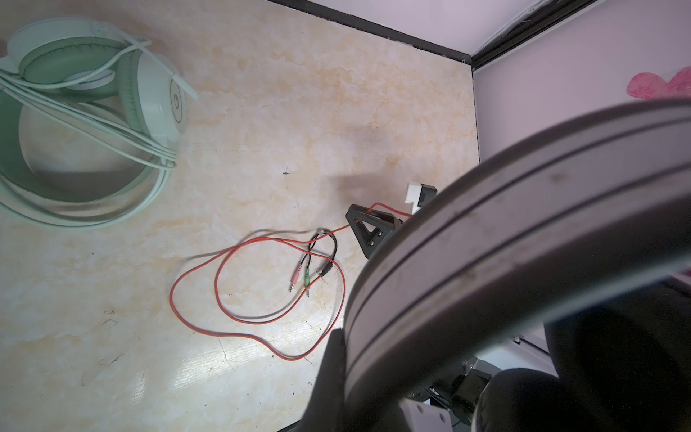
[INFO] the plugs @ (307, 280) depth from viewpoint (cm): 44.3
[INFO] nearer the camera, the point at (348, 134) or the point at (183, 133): point at (183, 133)
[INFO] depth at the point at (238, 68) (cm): 40.4
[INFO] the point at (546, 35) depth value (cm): 60.4
